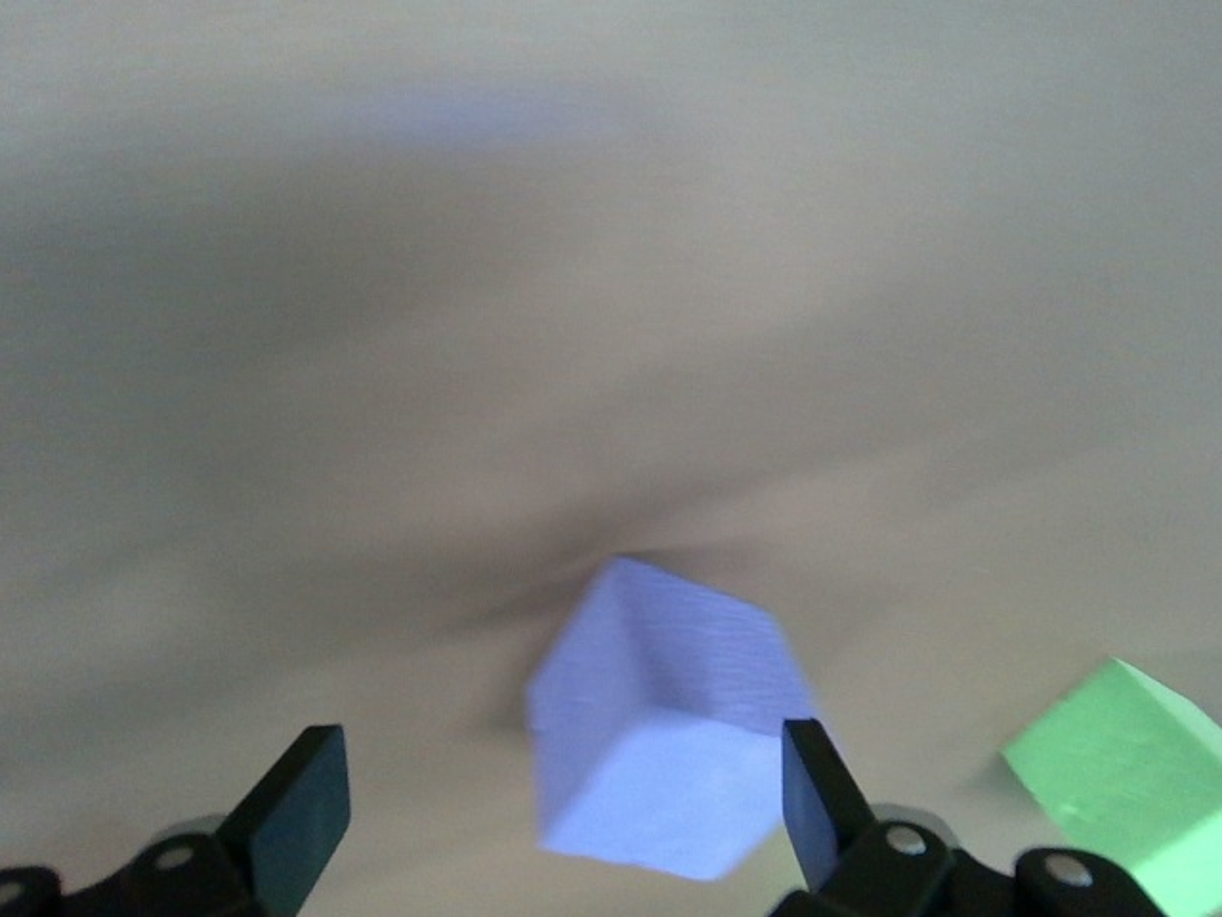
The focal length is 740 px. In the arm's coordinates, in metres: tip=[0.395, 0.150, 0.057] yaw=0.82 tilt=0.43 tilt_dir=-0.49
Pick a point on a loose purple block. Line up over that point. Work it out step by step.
Loose purple block: pixel (659, 736)
Going straight down, the gripper lands at: (550, 554)
Offset right in the picture: about 0.021 m
Offset up in the picture: about -0.014 m
Picture right, in the arm's axes = (cos(yaw), sin(yaw)) = (cos(0.82), sin(0.82)) = (0.682, 0.731)
Picture up, in the arm's axes = (-sin(yaw), cos(yaw)) = (-0.731, 0.682)
Move = offset right * picture right + offset up * picture up = 0.021 * (0.682, 0.731) + (-0.014) * (-0.731, 0.682) = (0.025, 0.006) m
Target = tip + move = (0.395, 0.150) + (0.025, 0.006) = (0.420, 0.156) m
Distance to move = sqrt(0.025^2 + 0.006^2) = 0.026 m
Lined up to begin with (within 0.02 m)? 0.026 >= 0.02, so no
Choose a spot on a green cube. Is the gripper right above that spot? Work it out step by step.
Green cube: pixel (1129, 774)
Going straight down, the gripper lands at: (550, 554)
Offset right in the picture: about 0.202 m
Offset up in the picture: about -0.099 m
Picture right, in the arm's axes = (cos(yaw), sin(yaw)) = (cos(0.82), sin(0.82)) = (0.682, 0.731)
Picture up, in the arm's axes = (-sin(yaw), cos(yaw)) = (-0.731, 0.682)
Move = offset right * picture right + offset up * picture up = 0.202 * (0.682, 0.731) + (-0.099) * (-0.731, 0.682) = (0.210, 0.080) m
Target = tip + move = (0.395, 0.150) + (0.210, 0.080) = (0.605, 0.230) m
Distance to move = sqrt(0.210^2 + 0.080^2) = 0.225 m
Lined up (within 0.02 m)? 0.225 >= 0.02, so no
